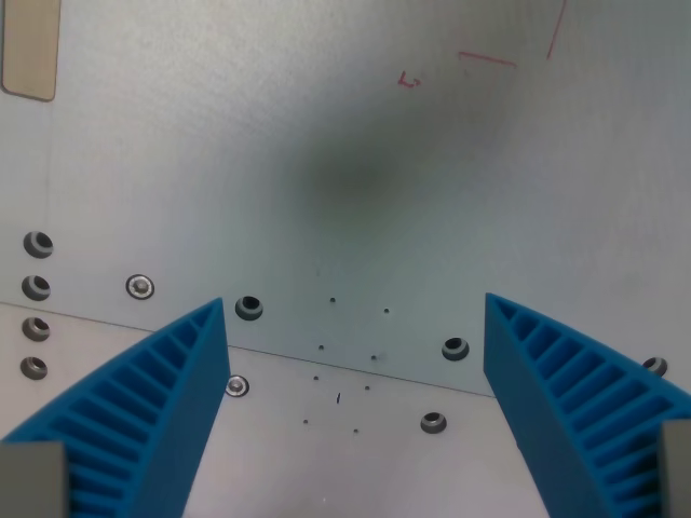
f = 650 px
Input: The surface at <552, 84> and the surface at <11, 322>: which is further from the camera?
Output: The surface at <11, 322>
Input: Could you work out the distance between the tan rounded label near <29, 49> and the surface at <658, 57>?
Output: Approx. 0.342 m
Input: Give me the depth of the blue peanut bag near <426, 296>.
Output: I can't answer that: there isn't a blue peanut bag in the photo.
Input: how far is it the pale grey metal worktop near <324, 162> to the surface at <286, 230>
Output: Approx. 0.050 m
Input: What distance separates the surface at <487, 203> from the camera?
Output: Approx. 0.396 m
